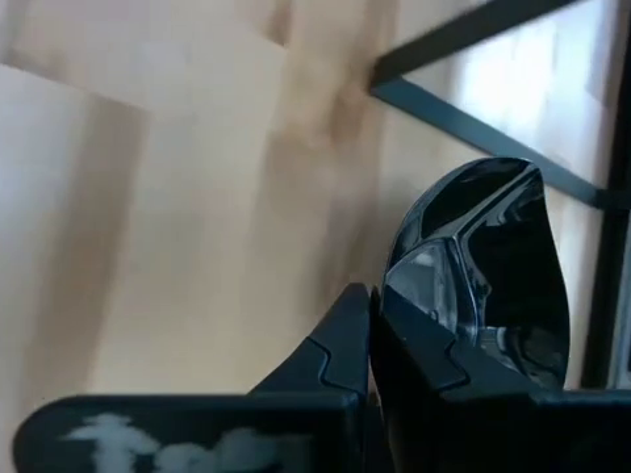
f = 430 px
The distance between the lens and the spot at pixel (99, 224) is 0.144 metres.
Relative to the camera, the spot at pixel (24, 238) sits at a depth of 0.135 metres.
From the viewpoint of this photo, the spot at pixel (210, 205) is 0.163 metres away.
From the viewpoint of this photo, the spot at pixel (24, 351) is 0.135 metres away.
The spot at pixel (257, 112) sits 0.170 metres from the camera.
The camera is separated from the spot at pixel (142, 54) by 0.149 metres.
From the lens, the spot at pixel (90, 315) is about 0.144 metres away.
The estimated distance from the spot at pixel (99, 224) to the spot at pixel (24, 238) is 0.021 metres.
